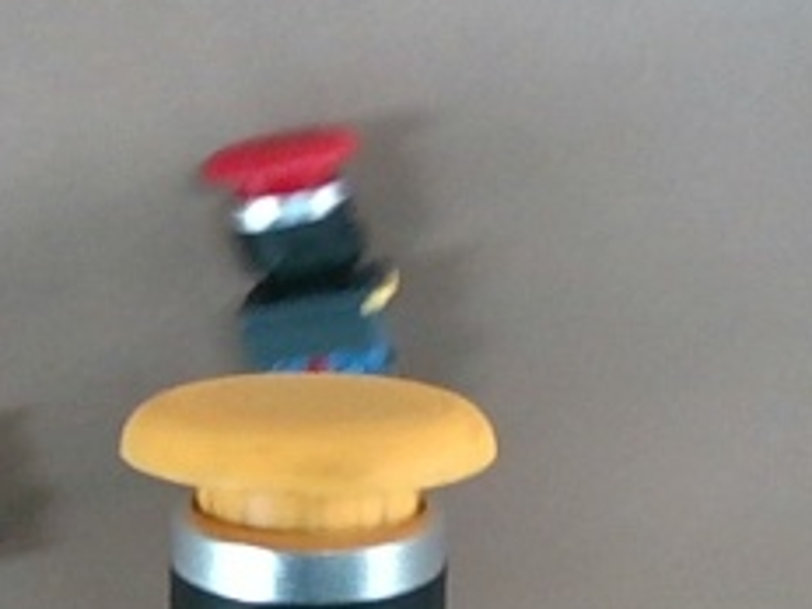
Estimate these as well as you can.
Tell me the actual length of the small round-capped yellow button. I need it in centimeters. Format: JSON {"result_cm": 3.8}
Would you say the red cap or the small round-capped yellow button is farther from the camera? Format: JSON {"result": "red cap"}
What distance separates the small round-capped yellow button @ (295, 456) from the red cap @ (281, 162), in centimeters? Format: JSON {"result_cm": 19.8}
